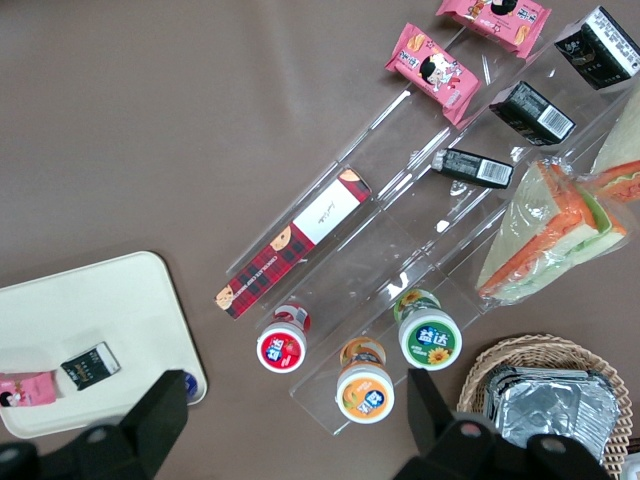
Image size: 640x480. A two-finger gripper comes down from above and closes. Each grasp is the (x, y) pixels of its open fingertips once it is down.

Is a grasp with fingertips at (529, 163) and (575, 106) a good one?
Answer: Yes

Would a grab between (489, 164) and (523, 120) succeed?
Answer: No

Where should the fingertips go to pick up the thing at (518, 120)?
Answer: [[513, 148], [551, 90]]

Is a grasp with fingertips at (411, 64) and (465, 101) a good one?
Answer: No

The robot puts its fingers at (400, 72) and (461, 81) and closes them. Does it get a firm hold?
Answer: No

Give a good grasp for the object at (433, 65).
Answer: [[409, 101], [452, 51]]

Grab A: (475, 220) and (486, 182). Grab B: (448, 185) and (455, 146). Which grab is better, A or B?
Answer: B

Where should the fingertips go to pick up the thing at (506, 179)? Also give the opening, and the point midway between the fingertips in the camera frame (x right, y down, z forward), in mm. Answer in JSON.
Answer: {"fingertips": [[459, 191], [473, 146]], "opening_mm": 52, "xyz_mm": [160, -80, 432]}

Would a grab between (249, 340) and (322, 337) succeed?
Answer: Yes

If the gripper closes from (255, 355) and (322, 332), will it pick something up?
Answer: Yes

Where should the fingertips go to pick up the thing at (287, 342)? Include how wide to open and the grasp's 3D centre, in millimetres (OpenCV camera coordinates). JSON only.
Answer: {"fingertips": [[255, 326], [315, 351]], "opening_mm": 77, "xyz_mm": [-46, 117, 454]}

